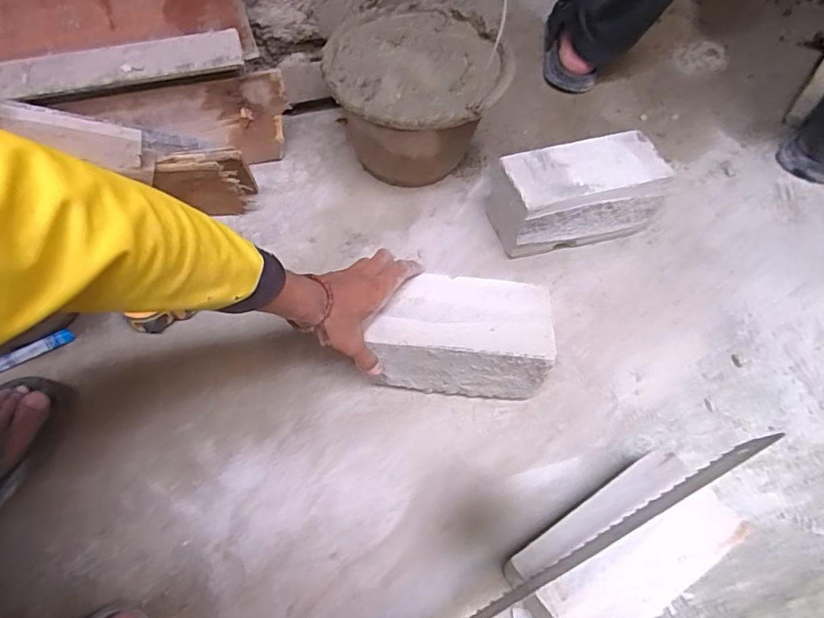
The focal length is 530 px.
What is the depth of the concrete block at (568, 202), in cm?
70.4
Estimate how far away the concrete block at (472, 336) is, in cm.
59.4
